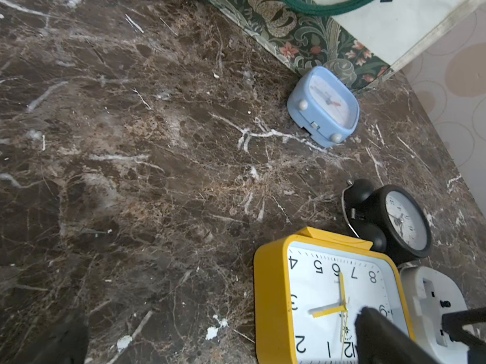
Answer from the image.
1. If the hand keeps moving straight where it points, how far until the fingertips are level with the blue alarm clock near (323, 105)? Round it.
The blue alarm clock near (323, 105): 28 centimetres.
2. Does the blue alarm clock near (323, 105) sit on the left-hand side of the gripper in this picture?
No.
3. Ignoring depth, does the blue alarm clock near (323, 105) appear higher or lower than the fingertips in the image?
The blue alarm clock near (323, 105) is higher in the image.
